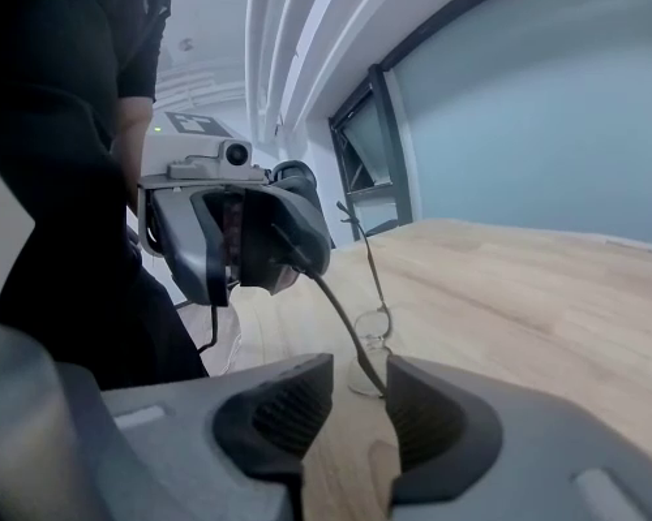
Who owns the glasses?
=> Can't tell from the photo.
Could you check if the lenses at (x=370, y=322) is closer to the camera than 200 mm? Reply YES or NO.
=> NO
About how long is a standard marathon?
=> About 42.2 kilometres
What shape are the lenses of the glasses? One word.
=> Round
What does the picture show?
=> A gripper's view of a pair of glasses over a wooden surface, with another robotic gripper and a person in dark clothing nearby.
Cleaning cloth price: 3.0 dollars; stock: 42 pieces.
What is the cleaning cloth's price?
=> 3.0 dollars
